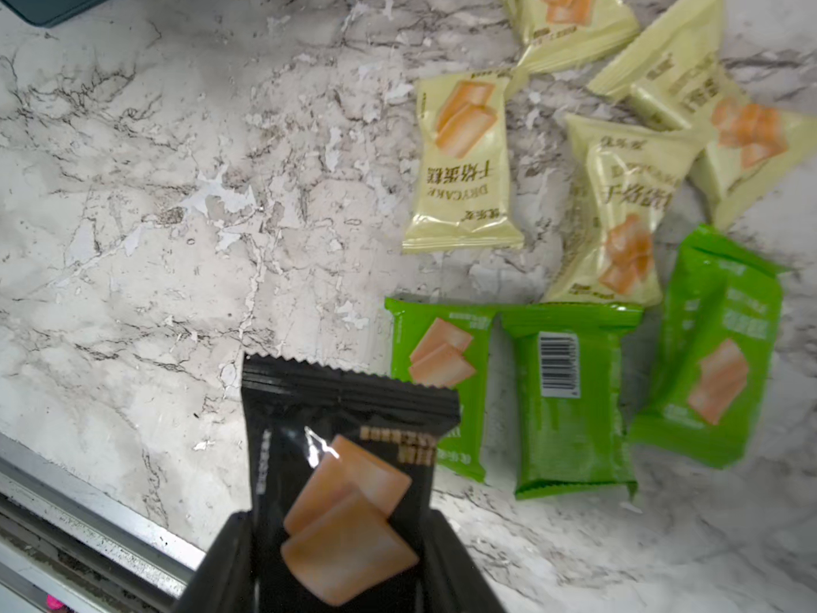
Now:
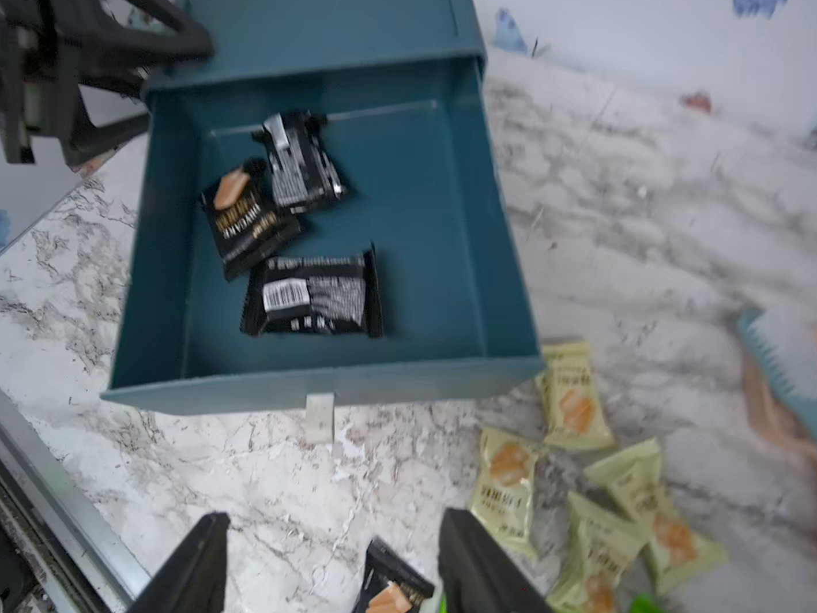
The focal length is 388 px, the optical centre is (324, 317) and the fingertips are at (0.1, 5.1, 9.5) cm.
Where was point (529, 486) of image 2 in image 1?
[499, 138]
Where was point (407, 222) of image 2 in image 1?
out of view
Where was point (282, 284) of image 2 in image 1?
out of view
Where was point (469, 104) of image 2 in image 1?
out of view
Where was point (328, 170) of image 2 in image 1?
out of view
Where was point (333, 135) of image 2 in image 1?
out of view
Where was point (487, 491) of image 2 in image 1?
[436, 174]
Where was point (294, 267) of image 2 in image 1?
out of view
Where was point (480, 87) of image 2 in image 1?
out of view
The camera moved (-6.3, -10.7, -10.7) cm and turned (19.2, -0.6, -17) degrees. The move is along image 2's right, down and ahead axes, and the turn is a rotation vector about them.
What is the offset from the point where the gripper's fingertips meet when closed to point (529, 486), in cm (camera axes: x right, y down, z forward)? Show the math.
Match in image 1: (499, 138)
Lens distortion: small, but non-square pixels can throw off triangulation
Estimated depth ~ 28.6 cm
Right of the camera ~ 15.1 cm
Down from the camera ~ 11.6 cm
From the fingertips = (right, down, depth) - fingertips = (15.1, 11.6, 28.6) - (0.1, 5.1, 9.5) = (15.0, 6.5, 19.1) cm
Would the fingertips close on that exact spot? no
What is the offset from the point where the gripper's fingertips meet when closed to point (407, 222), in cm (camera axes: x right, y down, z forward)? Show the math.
Match in image 1: out of view, so can't triangulate
Estimated depth ~ 24.0 cm
Right of the camera ~ 5.1 cm
Down from the camera ~ -5.5 cm
From the fingertips = (right, down, depth) - fingertips = (5.1, -5.5, 24.0) - (0.1, 5.1, 9.5) = (5.0, -10.6, 14.5) cm
Would the fingertips close on that exact spot? no
